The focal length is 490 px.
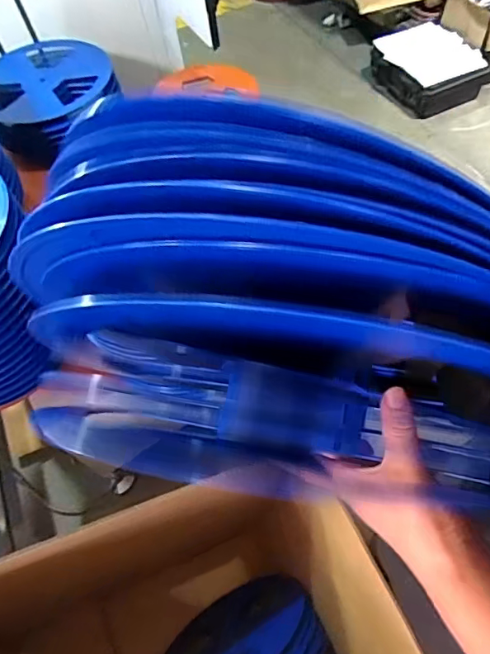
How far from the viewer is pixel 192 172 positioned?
0.716m

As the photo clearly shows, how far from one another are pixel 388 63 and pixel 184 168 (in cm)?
161.2

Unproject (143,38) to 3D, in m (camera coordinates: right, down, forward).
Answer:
(-0.284, -0.830, 1.467)

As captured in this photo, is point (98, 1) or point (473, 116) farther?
point (473, 116)

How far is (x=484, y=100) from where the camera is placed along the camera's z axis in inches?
80.26

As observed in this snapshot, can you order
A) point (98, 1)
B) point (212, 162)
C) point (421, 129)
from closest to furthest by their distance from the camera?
point (212, 162), point (98, 1), point (421, 129)

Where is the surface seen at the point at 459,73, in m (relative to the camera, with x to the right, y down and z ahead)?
(0.832, -0.969, 1.855)

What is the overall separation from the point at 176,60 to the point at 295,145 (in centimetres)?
98.2

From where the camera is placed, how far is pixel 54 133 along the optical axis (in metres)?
1.162

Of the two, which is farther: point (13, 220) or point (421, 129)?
point (421, 129)

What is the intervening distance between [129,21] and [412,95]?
110.6cm

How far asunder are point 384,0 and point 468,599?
2.533 m

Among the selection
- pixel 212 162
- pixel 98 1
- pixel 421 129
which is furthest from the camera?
pixel 421 129

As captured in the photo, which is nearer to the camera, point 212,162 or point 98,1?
point 212,162

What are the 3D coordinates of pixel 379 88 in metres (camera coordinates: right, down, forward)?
(0.573, -1.000, 2.058)

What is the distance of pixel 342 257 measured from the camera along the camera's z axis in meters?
0.724

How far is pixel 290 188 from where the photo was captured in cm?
71.0

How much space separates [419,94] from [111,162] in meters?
1.642

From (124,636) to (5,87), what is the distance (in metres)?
1.301

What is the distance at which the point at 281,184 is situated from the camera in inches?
28.14

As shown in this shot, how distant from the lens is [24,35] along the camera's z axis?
1.317 meters

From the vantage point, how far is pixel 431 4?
2133mm

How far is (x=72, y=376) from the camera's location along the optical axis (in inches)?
34.08
